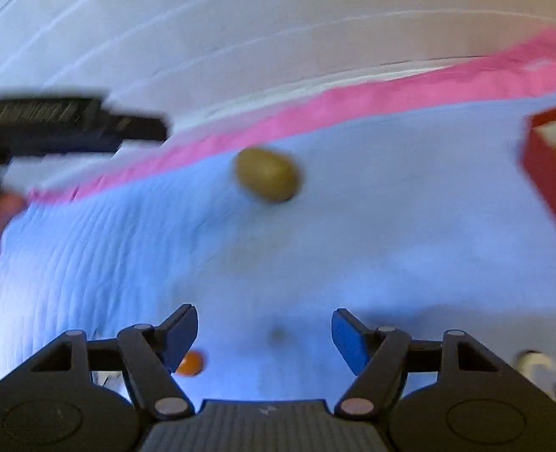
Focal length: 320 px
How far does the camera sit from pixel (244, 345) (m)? 0.238 metres.
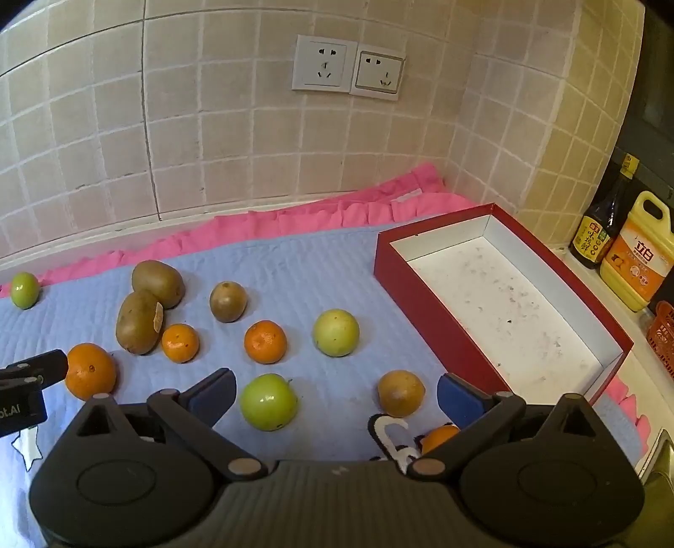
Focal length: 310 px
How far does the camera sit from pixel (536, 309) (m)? 0.383 metres.
